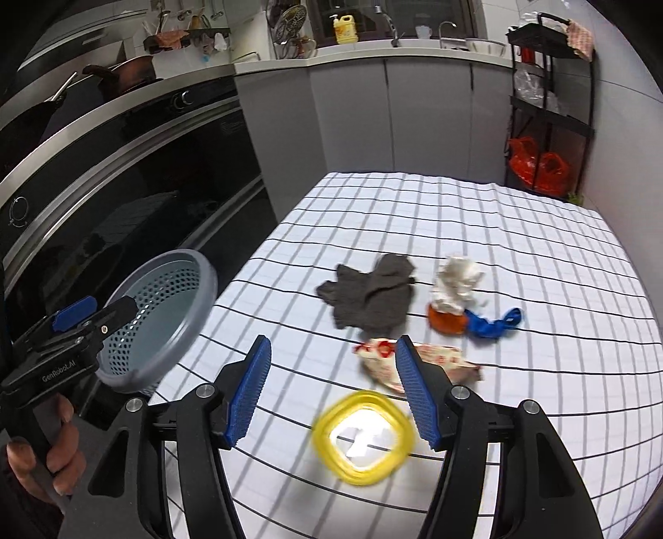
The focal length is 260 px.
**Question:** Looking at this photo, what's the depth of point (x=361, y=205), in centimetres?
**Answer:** approximately 43.1 cm

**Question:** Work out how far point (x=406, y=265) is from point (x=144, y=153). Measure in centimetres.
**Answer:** approximately 57.0 cm

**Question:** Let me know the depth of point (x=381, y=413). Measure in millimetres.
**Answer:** approximately 192 mm

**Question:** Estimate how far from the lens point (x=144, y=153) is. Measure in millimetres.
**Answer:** approximately 386 mm

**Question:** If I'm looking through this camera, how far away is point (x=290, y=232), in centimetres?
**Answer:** approximately 40.3 cm

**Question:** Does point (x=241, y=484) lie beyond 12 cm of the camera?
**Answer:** yep

